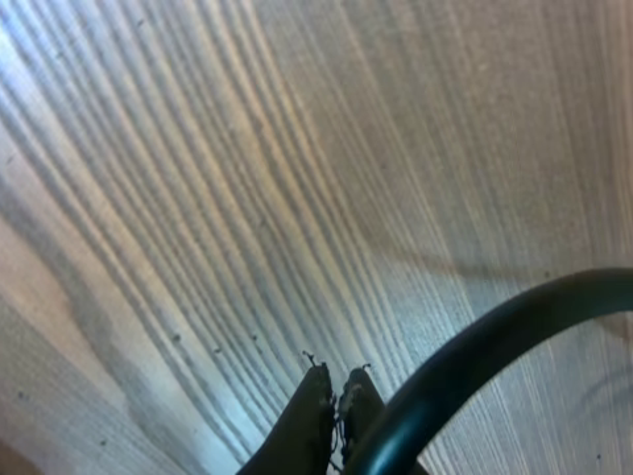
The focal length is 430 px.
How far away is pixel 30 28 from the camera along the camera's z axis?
0.146 metres

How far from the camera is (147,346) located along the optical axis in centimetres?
20.8

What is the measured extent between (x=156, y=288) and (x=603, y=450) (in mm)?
309

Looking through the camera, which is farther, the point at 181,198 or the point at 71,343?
the point at 71,343

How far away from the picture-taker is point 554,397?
251 mm

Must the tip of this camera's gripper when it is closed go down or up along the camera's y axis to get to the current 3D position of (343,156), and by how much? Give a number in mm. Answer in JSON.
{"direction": "up", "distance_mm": 67}

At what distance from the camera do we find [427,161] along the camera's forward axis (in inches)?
6.98

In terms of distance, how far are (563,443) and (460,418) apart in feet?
0.281

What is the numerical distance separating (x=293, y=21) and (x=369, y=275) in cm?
11.1

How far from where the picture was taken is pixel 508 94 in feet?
0.549

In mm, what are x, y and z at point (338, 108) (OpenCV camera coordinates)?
(9, -50, 165)

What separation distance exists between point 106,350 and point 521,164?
0.209 metres

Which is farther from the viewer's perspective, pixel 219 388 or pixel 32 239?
pixel 219 388

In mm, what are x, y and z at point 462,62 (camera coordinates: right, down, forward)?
(56, -67, 161)

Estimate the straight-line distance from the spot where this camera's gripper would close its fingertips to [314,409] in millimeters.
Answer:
24

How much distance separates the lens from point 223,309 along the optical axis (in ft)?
0.663

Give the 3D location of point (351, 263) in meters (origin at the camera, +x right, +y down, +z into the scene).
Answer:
(0.016, 0.012, 0.196)

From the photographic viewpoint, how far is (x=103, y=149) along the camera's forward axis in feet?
0.543

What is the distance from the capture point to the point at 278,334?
0.211m

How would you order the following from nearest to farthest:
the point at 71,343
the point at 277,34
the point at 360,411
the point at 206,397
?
1. the point at 360,411
2. the point at 277,34
3. the point at 71,343
4. the point at 206,397

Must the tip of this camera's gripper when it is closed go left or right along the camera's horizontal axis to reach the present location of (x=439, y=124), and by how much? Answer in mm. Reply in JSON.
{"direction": "right", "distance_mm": 46}

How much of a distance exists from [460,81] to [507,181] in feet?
0.165

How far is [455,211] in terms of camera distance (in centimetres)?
18.9

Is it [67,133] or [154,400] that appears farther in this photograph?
[154,400]

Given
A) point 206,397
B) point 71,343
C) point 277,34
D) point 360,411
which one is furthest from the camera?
point 206,397

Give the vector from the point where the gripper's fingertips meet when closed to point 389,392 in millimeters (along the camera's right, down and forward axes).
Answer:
(36, 52, 141)

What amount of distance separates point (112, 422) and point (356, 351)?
0.133 m
